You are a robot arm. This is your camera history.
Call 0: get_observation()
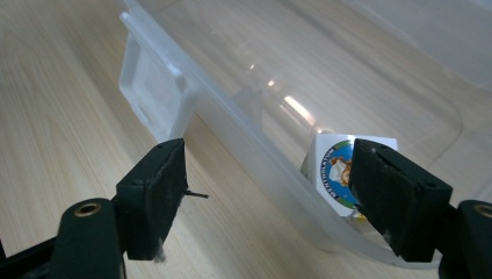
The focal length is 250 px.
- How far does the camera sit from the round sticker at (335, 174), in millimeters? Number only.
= 131
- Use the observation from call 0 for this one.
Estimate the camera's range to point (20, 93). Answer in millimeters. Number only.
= 254
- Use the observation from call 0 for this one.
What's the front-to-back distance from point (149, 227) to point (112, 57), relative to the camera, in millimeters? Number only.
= 199
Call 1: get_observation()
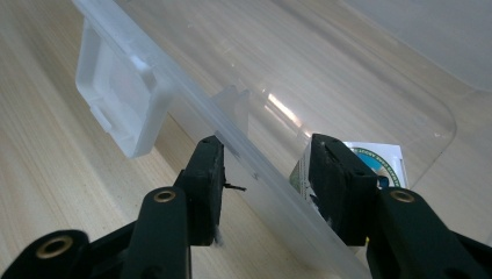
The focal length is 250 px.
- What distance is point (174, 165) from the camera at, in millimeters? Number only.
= 187
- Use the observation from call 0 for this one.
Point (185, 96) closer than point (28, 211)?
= Yes
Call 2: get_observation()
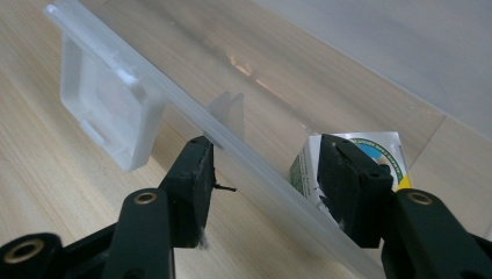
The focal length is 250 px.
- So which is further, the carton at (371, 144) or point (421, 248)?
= carton at (371, 144)
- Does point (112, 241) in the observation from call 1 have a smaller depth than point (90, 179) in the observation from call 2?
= Yes
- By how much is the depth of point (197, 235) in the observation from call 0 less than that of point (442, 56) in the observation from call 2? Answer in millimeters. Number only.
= 35
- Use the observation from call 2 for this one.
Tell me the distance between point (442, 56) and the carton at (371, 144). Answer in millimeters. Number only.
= 171
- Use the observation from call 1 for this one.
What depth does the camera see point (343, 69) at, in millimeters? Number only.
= 226
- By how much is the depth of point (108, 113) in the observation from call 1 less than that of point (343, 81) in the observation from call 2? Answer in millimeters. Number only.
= 72
